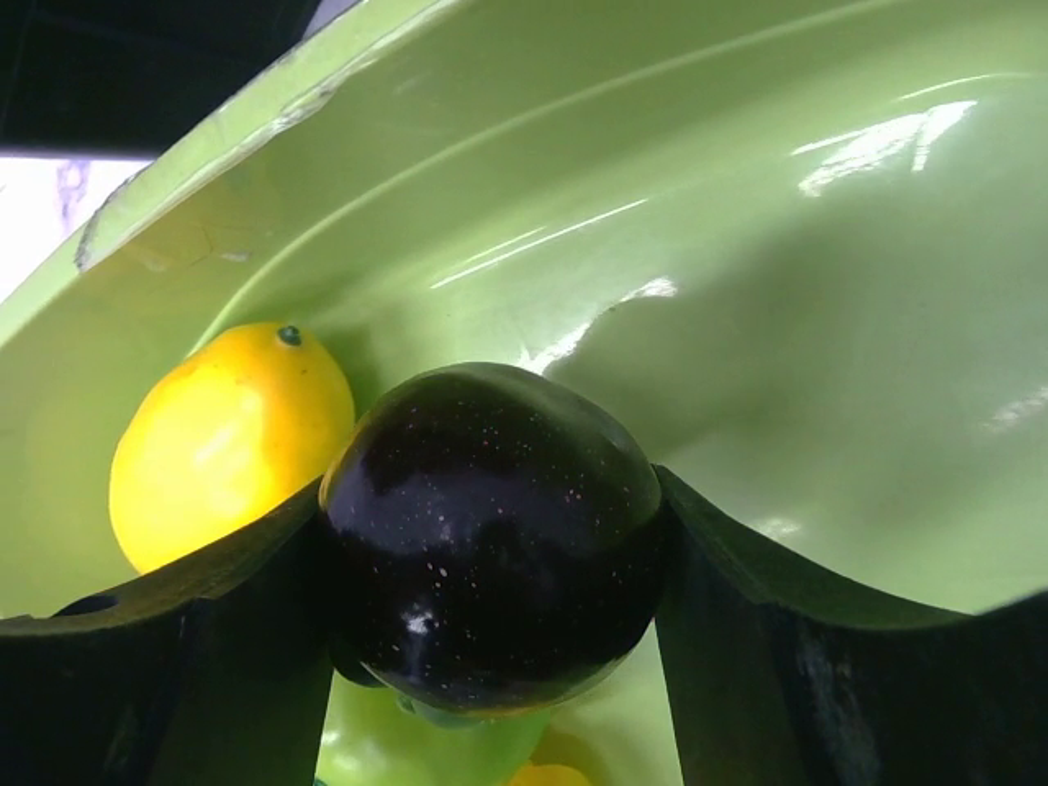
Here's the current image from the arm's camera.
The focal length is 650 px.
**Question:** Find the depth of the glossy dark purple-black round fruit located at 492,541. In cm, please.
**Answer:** 9.7 cm.

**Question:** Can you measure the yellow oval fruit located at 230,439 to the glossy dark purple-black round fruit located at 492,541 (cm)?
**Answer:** 10.6 cm.

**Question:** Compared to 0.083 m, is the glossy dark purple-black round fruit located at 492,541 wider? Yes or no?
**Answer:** No.

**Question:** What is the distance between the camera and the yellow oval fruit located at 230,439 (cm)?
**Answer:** 17.2 cm.

